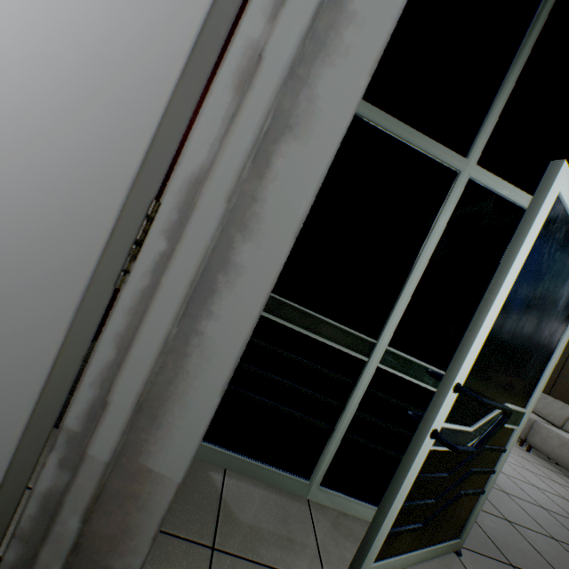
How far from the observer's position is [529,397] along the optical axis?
1.68 m

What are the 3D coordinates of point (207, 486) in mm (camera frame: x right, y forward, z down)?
(-372, 1376, 978)

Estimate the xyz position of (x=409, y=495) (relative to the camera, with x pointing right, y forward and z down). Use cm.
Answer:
(56, 128, 95)

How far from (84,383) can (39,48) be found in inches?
22.7

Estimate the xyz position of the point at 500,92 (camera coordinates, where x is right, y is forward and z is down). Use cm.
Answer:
(115, 150, -101)

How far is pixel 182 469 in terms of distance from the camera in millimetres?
553

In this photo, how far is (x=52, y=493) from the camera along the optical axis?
534mm

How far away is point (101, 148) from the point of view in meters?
0.45

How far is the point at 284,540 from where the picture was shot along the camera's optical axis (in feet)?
4.21

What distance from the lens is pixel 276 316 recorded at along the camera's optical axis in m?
1.51

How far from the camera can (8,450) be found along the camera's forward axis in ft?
1.51

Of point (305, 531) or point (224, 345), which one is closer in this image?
point (224, 345)

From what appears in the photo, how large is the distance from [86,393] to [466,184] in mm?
1865

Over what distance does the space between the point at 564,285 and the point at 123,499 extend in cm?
207

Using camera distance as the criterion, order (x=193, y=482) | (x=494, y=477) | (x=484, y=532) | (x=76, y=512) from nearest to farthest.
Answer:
(x=76, y=512) → (x=193, y=482) → (x=494, y=477) → (x=484, y=532)

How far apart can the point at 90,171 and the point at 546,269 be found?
179cm

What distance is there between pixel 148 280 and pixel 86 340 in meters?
0.15

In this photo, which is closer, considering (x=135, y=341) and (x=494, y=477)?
(x=135, y=341)

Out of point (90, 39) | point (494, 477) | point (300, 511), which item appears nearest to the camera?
point (90, 39)

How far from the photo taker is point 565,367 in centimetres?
602

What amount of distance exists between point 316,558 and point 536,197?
1.82 m

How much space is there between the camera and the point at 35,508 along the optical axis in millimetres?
533

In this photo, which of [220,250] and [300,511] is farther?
[300,511]
